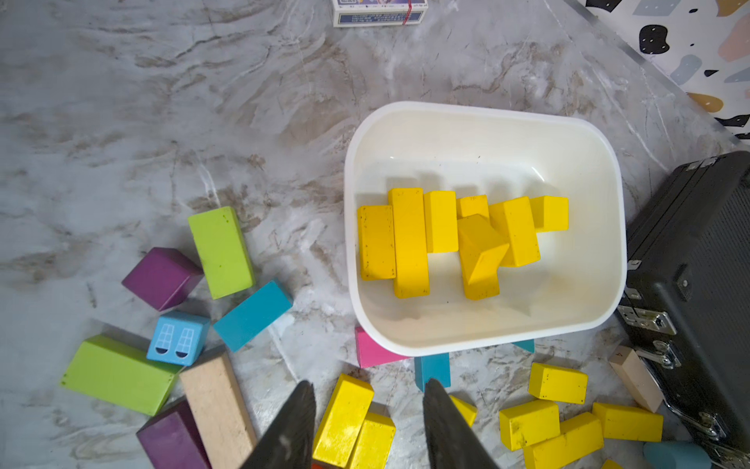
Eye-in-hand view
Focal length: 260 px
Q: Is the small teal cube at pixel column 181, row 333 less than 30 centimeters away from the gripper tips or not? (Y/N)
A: Y
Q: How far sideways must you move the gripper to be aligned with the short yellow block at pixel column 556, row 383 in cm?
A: Right by 18.7 centimeters
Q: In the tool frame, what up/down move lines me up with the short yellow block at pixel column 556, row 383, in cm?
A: Down by 14.8 centimeters
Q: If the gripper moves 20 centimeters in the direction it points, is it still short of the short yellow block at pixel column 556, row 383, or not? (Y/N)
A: N
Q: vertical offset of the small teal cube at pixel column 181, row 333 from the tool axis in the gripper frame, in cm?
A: Down by 4.5 centimeters
